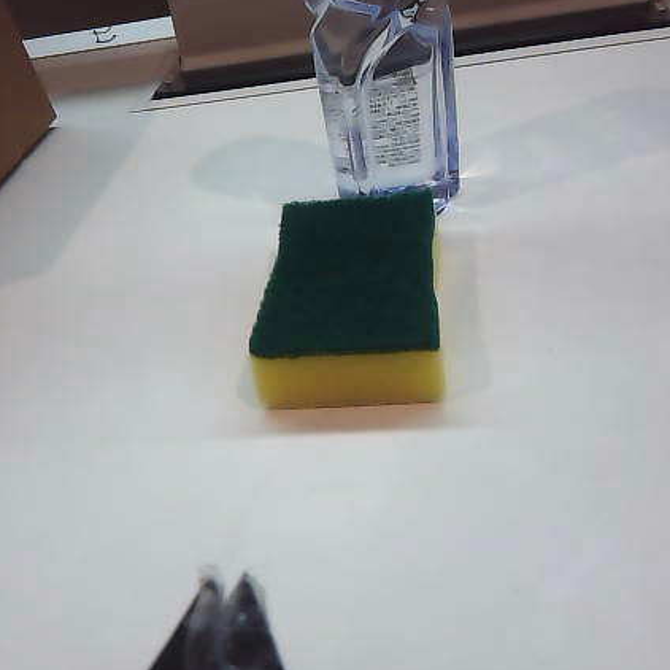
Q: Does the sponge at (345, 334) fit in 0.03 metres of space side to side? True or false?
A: false
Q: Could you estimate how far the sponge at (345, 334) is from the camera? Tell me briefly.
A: I'd estimate 0.260 metres.
